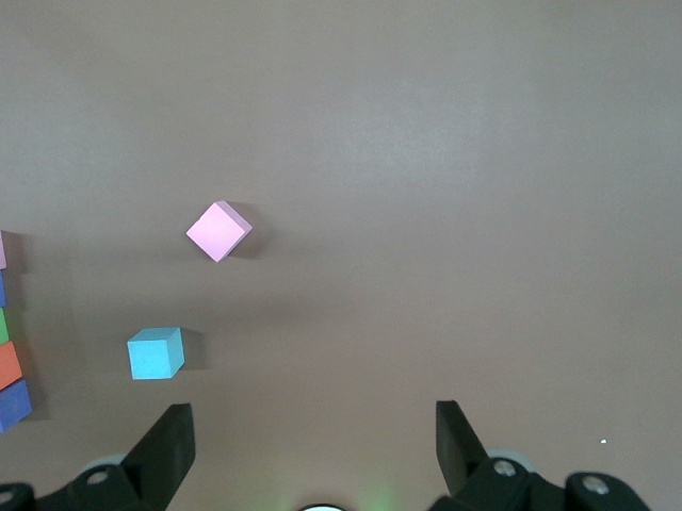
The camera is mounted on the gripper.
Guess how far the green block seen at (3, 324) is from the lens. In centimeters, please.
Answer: 64.4 centimeters
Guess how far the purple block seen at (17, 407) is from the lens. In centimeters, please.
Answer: 64.7 centimeters
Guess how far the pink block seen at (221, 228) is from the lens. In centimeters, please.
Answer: 57.3 centimeters
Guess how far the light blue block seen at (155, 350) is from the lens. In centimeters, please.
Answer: 60.5 centimeters
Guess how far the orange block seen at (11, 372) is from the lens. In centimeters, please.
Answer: 64.4 centimeters
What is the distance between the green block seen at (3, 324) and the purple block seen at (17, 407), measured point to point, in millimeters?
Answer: 134 millimeters
